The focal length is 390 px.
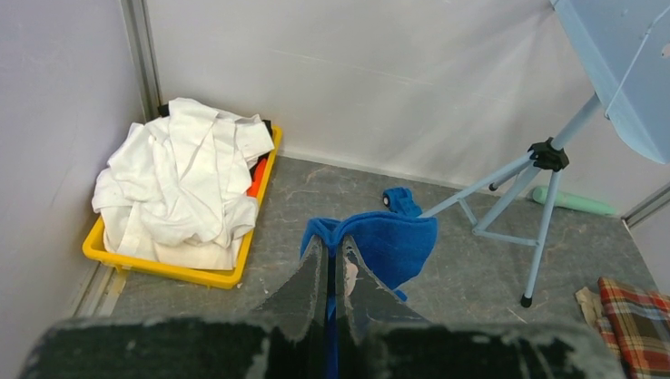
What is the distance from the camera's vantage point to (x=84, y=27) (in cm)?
55.6

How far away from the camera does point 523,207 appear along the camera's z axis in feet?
3.102

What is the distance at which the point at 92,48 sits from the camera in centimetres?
58.1

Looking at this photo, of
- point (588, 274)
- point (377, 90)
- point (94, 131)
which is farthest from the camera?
point (588, 274)

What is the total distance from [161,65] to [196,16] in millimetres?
136

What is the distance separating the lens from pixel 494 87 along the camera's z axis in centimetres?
75.9

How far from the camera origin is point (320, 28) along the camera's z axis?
68.8 centimetres

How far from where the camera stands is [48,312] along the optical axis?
0.590m

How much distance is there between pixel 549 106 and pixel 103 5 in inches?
31.94

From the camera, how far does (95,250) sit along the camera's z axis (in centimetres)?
60.4

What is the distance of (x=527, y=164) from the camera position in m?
0.649

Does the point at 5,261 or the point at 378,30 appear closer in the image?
the point at 5,261

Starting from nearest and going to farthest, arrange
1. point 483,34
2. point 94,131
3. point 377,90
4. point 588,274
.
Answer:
point 94,131, point 483,34, point 377,90, point 588,274

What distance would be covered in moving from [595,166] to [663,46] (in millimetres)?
592

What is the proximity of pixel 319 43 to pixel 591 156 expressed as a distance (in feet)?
2.158

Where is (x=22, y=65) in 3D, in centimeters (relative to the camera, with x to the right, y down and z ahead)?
(-36.1, -14.3, 45.4)

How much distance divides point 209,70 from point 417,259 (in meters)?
0.707

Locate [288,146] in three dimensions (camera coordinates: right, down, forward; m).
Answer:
(-0.106, -0.098, 0.898)

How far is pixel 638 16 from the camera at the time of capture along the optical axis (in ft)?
1.397

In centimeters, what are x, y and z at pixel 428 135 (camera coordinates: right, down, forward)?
(20.5, -11.8, 85.7)

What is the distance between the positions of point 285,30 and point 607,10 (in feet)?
1.571

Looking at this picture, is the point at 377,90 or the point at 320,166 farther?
the point at 320,166

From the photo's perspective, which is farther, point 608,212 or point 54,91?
point 608,212
